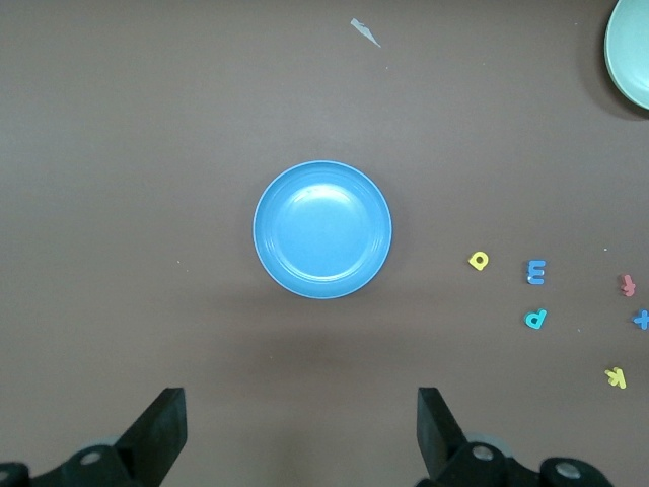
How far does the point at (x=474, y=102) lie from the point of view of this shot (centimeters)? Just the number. 56.0
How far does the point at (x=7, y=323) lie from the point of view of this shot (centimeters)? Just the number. 60.6
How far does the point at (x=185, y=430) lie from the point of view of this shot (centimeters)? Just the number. 15.8
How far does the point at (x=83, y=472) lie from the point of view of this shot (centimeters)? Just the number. 9.8
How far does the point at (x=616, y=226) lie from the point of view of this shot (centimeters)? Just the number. 57.8
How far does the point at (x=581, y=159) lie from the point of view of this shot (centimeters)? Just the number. 56.8
